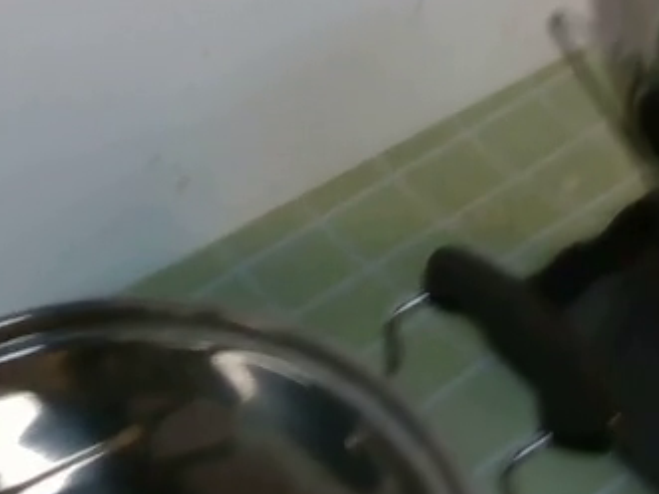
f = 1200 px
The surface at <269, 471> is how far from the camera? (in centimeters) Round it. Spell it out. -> Forty-three centimetres
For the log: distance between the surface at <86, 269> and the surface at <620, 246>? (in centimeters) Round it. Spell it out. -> Twenty-six centimetres
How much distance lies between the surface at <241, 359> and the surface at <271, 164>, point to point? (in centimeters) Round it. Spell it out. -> Twenty-three centimetres
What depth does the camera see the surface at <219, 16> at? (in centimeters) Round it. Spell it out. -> Fifty-five centimetres
